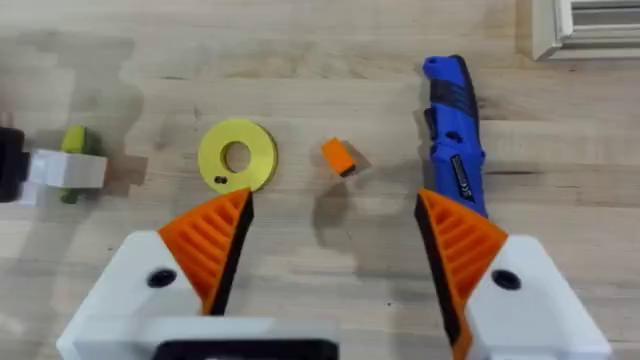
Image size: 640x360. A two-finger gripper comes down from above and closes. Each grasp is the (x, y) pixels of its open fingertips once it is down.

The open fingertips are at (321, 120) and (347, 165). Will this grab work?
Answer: No

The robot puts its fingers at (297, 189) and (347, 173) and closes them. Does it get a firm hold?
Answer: No

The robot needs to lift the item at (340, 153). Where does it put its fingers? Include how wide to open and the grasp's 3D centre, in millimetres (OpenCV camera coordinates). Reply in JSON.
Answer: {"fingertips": [[322, 169], [354, 146]], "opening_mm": 42, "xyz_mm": [15, -18, 399]}

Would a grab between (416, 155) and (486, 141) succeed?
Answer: Yes

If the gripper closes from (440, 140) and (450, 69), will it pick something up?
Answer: No

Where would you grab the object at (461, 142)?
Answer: [[416, 133], [484, 125]]

